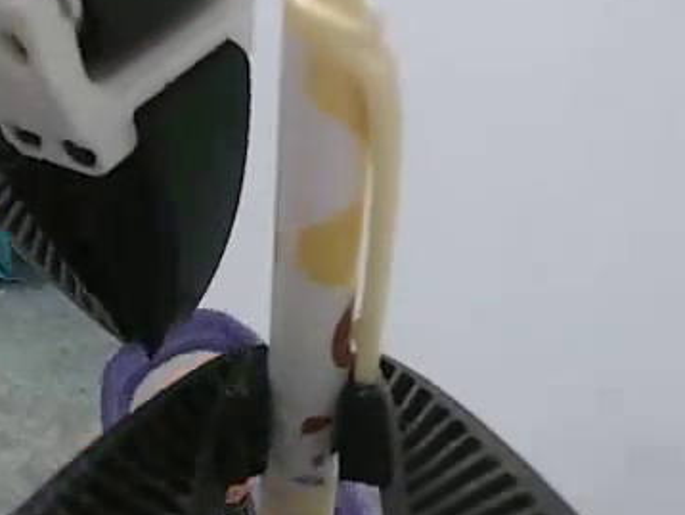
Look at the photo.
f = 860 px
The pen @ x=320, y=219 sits 11.0 centimetres from the camera.
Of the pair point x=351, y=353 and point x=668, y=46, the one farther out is point x=668, y=46.
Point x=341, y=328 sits 11.7 centimetres from the camera.
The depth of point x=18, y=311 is 55.1 centimetres.
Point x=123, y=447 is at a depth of 10.3 centimetres.
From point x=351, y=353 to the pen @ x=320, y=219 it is 2.1 centimetres.
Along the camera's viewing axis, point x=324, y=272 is 11.3 centimetres out.
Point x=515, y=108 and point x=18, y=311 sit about 33.3 centimetres from each other.
